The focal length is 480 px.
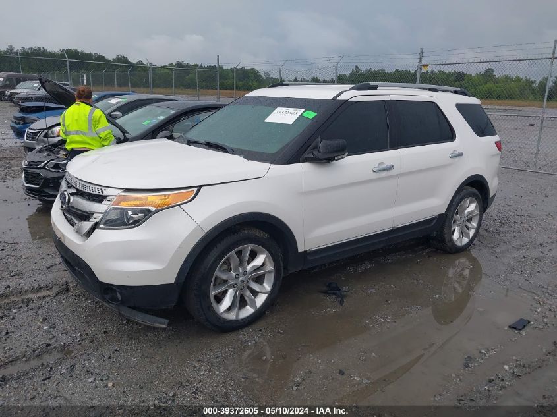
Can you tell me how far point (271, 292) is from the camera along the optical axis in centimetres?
384

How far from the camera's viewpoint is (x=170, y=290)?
3293 mm

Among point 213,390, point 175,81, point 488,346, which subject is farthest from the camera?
point 175,81

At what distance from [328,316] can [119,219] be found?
187cm

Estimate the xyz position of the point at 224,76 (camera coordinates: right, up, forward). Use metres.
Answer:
(-2.43, 5.93, 21.55)

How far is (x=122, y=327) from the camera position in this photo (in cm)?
373

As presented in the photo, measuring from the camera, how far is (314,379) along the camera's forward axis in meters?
3.15

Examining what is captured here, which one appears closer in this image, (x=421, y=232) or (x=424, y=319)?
(x=424, y=319)

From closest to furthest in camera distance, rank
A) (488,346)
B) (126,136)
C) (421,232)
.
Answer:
(488,346) < (421,232) < (126,136)

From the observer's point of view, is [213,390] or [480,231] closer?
[213,390]

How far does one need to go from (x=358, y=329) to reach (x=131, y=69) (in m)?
23.2

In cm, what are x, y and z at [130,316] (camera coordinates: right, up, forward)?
(-104, -76, 335)

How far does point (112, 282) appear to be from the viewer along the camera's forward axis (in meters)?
3.22

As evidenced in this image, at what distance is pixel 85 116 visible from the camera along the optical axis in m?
5.93

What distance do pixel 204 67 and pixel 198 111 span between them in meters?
19.9

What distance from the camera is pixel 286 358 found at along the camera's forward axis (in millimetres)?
3375

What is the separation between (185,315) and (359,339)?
55.6 inches

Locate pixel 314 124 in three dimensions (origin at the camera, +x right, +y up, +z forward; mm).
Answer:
(298, 702, 4012)

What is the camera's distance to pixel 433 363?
3383 millimetres

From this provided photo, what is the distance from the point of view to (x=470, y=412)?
9.53 feet

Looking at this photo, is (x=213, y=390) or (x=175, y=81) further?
(x=175, y=81)

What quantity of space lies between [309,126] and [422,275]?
208 centimetres

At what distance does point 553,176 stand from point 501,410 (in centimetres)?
870
